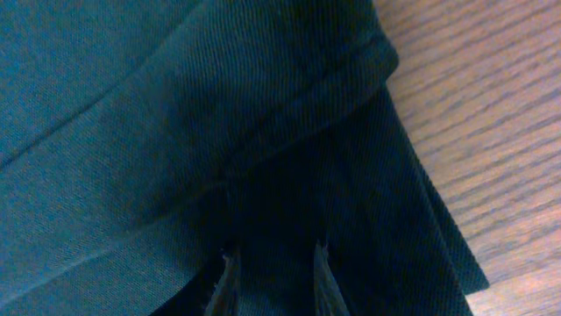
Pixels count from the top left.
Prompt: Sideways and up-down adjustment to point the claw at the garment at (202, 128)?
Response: left 2.6 centimeters / up 4.0 centimeters

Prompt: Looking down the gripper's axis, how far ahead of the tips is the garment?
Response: roughly 2.0 centimeters

